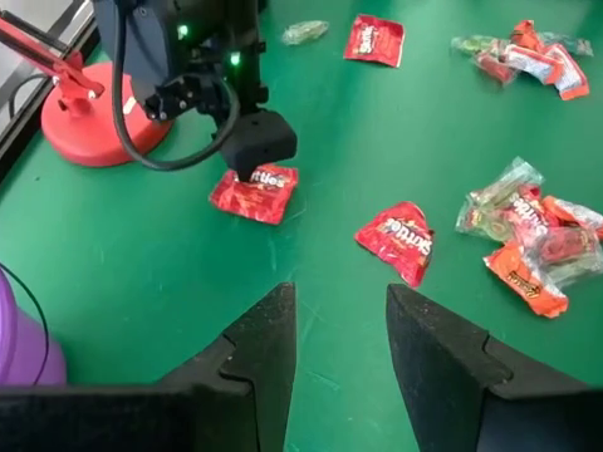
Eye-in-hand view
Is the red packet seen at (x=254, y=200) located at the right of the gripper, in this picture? no
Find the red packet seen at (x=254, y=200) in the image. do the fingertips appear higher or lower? lower
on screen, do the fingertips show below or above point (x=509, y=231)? below
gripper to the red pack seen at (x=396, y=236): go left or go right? right
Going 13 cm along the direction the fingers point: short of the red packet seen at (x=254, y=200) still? yes
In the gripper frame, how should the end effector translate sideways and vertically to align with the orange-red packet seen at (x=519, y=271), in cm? right: 18.9 cm / down: 11.2 cm
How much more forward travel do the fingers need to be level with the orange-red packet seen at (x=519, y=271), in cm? approx. 24.8 cm
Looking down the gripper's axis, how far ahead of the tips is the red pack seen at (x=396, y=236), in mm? approx. 282 mm
